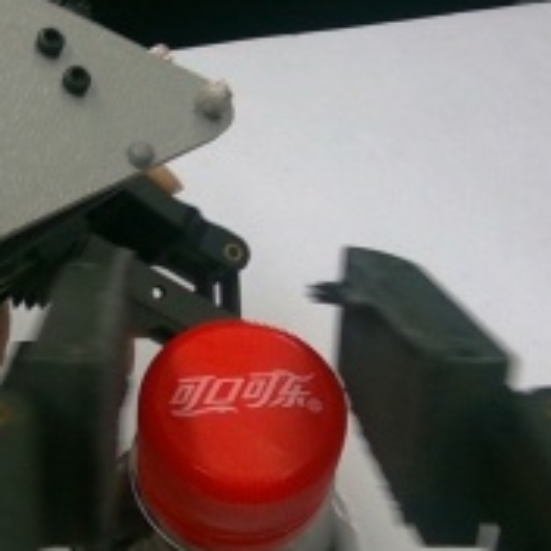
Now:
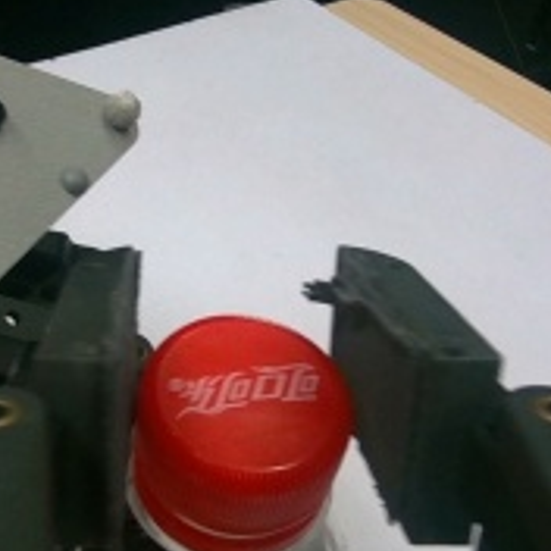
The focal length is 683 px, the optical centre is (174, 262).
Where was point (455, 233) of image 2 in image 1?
out of view
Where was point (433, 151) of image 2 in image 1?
out of view
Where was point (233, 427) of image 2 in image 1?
moved
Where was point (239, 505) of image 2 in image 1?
moved
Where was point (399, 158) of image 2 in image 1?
out of view
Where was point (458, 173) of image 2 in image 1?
out of view
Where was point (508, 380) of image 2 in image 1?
out of view
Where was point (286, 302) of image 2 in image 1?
hidden
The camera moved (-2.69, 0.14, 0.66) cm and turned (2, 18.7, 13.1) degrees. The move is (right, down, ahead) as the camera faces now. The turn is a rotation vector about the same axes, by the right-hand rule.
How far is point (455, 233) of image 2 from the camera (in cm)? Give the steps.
Same point in image 1: out of view, so can't triangulate
Depth ≈ 39.1 cm
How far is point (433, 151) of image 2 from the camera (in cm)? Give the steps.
Same point in image 1: out of view, so can't triangulate
Depth ≈ 44.5 cm
